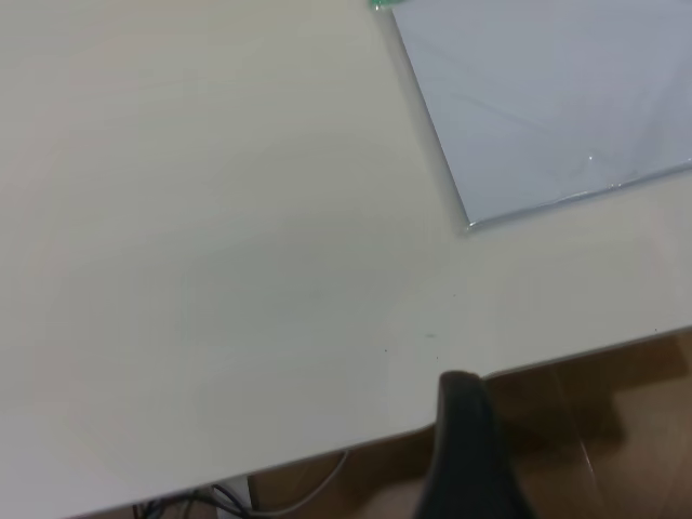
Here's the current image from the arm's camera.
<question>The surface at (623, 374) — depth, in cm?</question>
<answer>125.1 cm</answer>
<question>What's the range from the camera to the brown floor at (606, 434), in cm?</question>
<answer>121.7 cm</answer>
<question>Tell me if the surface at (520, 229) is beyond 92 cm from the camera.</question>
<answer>no</answer>
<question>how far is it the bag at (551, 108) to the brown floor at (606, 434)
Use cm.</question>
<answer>86.4 cm</answer>
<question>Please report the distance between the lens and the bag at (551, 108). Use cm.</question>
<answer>53.1 cm</answer>
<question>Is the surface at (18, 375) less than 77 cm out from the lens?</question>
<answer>yes</answer>
